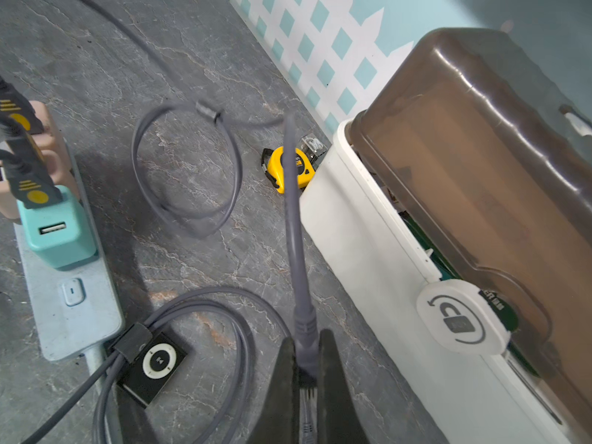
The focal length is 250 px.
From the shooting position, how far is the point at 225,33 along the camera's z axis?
41.7 centimetres

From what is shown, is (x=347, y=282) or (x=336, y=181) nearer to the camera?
(x=336, y=181)

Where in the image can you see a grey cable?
(292, 215)

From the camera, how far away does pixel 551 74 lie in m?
0.232

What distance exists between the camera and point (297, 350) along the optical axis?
8.0cm

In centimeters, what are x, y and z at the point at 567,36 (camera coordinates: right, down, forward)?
(24.9, -15.8, 21.7)

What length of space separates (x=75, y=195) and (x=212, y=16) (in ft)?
1.311

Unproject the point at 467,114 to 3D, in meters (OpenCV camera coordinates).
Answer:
(0.101, -0.059, 0.142)

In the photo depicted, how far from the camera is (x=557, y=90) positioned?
199 mm

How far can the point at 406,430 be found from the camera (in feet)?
0.860

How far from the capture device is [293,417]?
0.210 feet

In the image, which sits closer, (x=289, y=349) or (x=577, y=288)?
(x=289, y=349)

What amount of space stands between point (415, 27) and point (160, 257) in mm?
384

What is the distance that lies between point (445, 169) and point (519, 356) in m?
0.127

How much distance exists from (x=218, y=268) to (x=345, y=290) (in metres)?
0.144

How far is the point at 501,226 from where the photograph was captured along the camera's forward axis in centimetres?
14.8

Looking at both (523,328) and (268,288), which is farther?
(268,288)

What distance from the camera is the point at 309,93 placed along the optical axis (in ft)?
1.495
